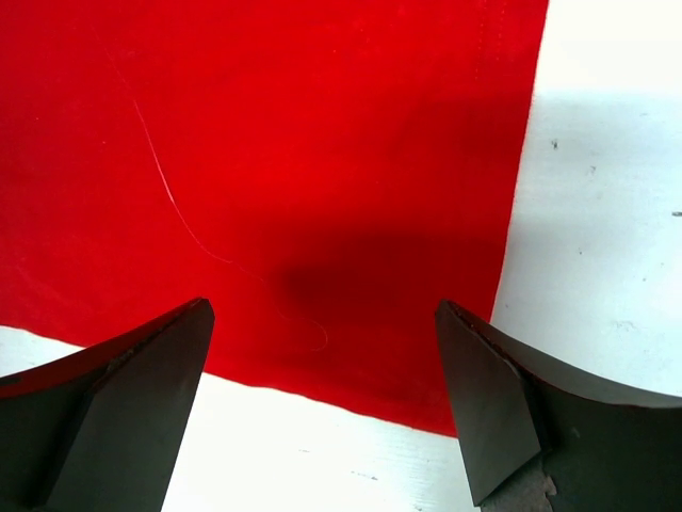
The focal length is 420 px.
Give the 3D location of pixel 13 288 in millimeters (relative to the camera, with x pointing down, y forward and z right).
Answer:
(15, 232, -185)

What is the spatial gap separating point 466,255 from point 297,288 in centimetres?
7.6

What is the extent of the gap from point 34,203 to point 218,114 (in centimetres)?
11.4

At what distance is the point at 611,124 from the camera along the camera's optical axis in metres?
0.14

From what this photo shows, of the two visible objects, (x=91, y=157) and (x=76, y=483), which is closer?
(x=76, y=483)

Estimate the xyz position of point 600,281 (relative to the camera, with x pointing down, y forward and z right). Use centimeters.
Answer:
(0.7, 16.4, 10.3)

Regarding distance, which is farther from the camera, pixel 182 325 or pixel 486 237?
pixel 486 237

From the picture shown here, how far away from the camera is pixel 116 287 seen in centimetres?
21.6

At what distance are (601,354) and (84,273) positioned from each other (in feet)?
0.82

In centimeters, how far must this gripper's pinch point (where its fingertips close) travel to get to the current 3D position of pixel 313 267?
4.1

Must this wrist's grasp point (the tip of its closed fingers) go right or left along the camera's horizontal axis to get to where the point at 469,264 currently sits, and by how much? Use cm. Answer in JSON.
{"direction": "right", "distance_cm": 5.9}

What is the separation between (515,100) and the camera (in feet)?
0.47

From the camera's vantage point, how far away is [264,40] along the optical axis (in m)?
0.15

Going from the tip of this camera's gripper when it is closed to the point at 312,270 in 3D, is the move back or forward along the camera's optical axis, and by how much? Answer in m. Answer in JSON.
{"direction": "forward", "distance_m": 0.039}

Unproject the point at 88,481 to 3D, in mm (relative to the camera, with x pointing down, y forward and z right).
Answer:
(41, 78, -48)

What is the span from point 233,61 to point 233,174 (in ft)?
0.14

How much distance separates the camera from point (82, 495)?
0.255 ft

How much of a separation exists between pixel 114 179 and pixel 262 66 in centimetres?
8.9

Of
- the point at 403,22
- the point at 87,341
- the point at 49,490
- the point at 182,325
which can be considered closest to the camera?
the point at 49,490

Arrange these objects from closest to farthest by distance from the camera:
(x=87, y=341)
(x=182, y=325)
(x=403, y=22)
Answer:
(x=182, y=325)
(x=403, y=22)
(x=87, y=341)

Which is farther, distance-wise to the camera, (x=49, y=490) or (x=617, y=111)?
(x=617, y=111)

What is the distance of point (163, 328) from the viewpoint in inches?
4.32

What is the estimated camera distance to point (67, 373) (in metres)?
0.08

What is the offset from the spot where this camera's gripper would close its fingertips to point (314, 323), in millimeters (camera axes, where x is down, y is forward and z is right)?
(13, 50, -6)

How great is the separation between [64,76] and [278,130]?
0.10 m

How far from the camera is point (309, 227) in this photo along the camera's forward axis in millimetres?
180

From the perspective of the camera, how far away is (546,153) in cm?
15.0
